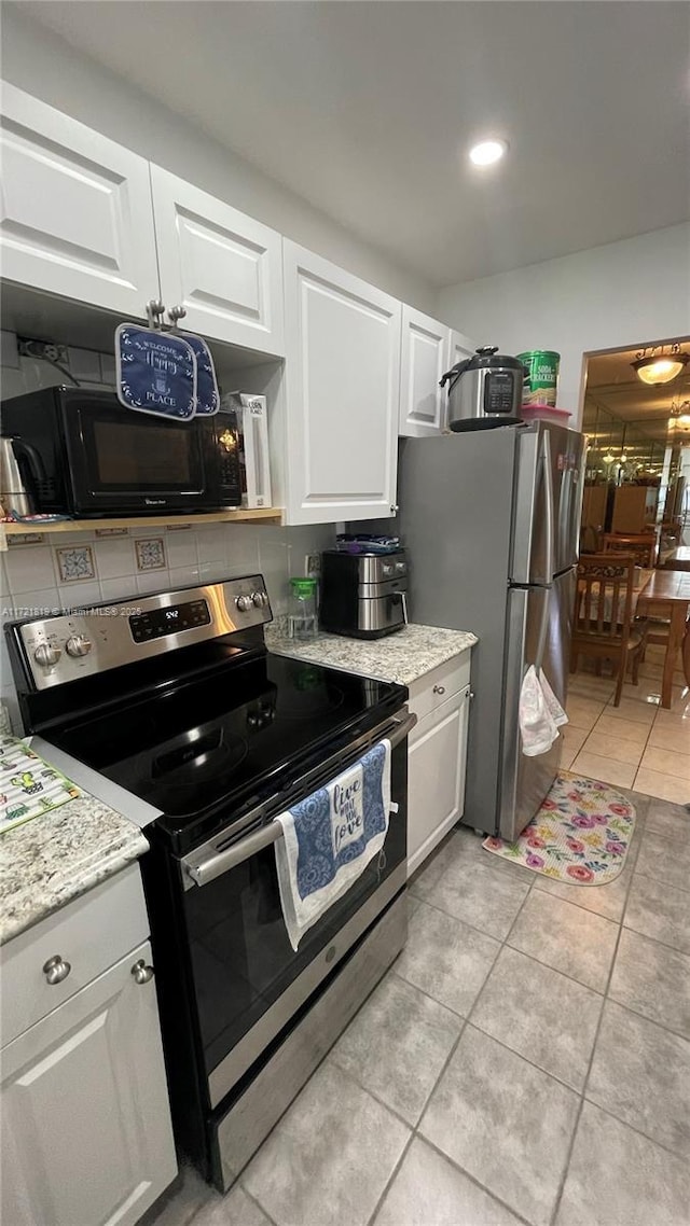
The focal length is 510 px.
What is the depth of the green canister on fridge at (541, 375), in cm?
206.1
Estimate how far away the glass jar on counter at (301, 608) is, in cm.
194.7
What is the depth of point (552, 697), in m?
2.03
